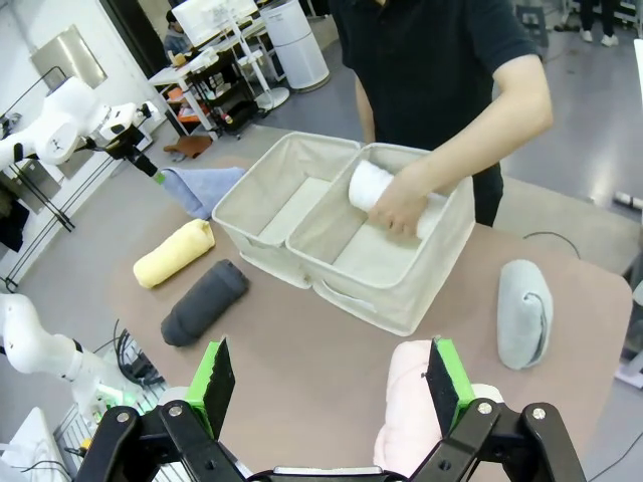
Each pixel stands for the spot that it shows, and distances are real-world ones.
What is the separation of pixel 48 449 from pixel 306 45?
3.29 metres

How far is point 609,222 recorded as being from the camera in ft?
4.74

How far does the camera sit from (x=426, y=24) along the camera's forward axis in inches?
20.80

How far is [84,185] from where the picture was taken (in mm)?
3541

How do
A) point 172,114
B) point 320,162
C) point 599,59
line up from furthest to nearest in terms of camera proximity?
point 172,114 > point 599,59 > point 320,162

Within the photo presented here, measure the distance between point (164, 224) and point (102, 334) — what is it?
5.432 feet

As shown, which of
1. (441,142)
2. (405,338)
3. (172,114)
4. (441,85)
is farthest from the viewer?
(172,114)

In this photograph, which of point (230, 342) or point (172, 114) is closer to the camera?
point (230, 342)

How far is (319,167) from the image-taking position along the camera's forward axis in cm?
84.0

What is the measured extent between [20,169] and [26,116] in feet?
1.86

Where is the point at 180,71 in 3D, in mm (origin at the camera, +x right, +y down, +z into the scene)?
(-1181, -1492, 2658)

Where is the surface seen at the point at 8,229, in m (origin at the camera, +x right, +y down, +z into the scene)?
(-3.273, -0.215, 2.814)

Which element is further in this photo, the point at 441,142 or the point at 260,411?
the point at 441,142

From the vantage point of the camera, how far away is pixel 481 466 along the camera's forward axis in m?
0.41

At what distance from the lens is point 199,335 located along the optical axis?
0.72 meters

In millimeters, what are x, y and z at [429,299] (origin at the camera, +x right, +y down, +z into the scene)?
(179, 82, 584)

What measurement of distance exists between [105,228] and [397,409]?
10.896 feet

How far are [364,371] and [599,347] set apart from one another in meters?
0.39

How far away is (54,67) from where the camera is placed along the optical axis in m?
2.75

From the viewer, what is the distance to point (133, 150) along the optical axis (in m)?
0.71

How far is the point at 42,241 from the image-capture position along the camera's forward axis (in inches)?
131.83

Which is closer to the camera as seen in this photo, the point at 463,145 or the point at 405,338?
the point at 463,145

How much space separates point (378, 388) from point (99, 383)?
2.387ft
